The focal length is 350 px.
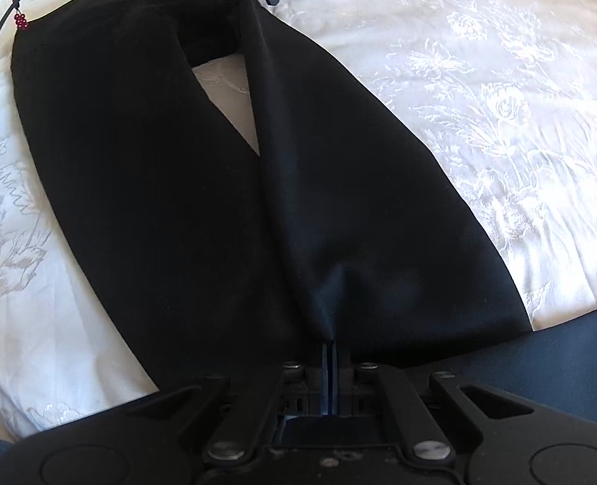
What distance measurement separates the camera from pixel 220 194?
18.3cm

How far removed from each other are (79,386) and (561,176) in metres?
0.40

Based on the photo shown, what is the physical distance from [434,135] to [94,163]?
0.833ft

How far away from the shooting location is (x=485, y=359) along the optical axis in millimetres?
155

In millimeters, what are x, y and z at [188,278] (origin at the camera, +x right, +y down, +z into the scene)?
(-54, 17, 167)

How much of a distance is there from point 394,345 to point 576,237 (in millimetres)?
195

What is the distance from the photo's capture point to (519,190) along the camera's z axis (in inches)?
9.21

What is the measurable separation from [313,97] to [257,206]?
0.273ft

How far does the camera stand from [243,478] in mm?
48

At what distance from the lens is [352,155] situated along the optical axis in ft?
0.65

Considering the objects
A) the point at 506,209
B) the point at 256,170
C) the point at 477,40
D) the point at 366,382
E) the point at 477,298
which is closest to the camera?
the point at 366,382

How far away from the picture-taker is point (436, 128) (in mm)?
257

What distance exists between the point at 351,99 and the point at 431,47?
183mm

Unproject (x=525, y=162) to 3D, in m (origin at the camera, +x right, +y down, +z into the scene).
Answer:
(0.190, -0.071, 0.248)

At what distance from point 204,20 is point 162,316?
0.859 feet

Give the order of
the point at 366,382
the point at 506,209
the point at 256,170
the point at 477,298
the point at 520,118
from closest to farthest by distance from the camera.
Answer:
the point at 366,382, the point at 477,298, the point at 256,170, the point at 506,209, the point at 520,118

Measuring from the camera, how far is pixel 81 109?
0.23 meters

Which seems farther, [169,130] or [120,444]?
[169,130]

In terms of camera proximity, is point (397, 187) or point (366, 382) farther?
point (397, 187)

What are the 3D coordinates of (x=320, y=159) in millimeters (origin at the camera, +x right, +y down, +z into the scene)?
(12, -47, 195)

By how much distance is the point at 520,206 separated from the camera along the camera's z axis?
22.7cm

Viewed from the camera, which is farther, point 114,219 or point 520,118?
point 520,118

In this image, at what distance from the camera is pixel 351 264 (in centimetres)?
17.4
